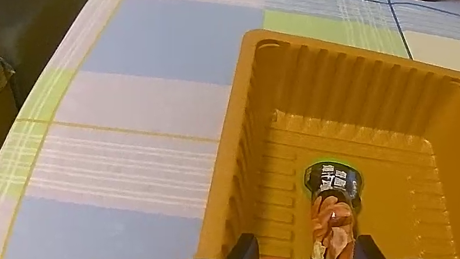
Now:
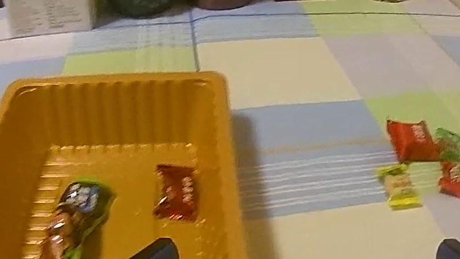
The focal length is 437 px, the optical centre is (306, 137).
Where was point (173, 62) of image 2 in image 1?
[384, 44]
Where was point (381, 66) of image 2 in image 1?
out of view
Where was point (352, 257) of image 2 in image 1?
out of view
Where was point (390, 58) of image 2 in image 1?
out of view
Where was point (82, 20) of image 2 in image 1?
out of view
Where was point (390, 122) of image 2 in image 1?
out of view
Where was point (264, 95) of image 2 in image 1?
out of view
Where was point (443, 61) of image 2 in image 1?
out of view
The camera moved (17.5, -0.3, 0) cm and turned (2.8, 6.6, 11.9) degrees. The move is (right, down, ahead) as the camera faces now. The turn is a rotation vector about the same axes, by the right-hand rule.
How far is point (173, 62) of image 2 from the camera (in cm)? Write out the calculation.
Match in image 1: (384, 44)
Lens distortion: too large to triangulate
Depth ≈ 51.0 cm
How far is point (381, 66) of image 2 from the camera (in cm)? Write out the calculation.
Match in image 1: out of view, so can't triangulate
Depth ≈ 54.3 cm
